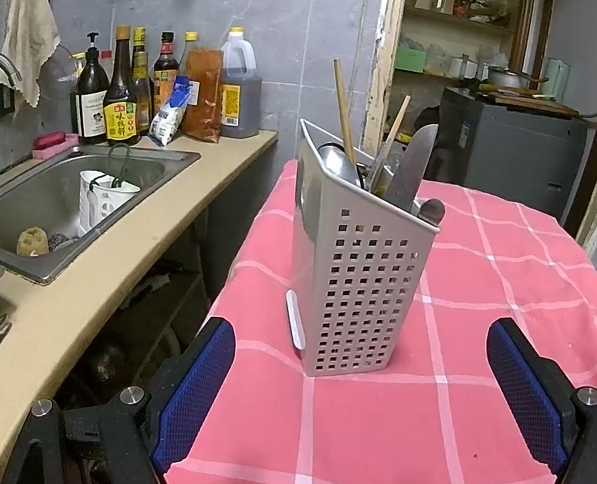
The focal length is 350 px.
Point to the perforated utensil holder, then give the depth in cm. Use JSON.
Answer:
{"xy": [363, 292], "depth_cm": 21.6}

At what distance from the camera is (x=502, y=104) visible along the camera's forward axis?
995 millimetres

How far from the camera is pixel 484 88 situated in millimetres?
1098

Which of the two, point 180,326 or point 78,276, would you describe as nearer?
point 78,276

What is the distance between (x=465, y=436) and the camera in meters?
0.206

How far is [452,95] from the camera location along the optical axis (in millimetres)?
1261

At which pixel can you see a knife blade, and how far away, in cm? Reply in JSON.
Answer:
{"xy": [413, 166], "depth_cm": 22.1}

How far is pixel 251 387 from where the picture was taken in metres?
0.229

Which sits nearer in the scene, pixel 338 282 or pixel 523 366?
pixel 523 366

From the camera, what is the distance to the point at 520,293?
0.346 meters

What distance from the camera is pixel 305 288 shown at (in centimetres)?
23.9

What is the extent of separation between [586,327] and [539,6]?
192.0 cm

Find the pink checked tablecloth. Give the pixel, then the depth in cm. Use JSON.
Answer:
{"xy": [470, 413], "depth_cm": 22.2}

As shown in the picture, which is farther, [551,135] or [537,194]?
[537,194]

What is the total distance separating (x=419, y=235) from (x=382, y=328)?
7.8 cm

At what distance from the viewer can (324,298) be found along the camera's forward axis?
214 mm

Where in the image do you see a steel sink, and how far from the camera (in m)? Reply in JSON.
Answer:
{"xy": [62, 196], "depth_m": 0.636}

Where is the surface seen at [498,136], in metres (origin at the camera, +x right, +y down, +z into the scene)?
(0.663, -0.356, 1.011)

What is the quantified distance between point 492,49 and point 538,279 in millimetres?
1879

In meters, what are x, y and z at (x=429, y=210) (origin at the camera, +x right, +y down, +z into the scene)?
(0.076, -0.018, 0.193)

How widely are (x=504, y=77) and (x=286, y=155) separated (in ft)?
3.388
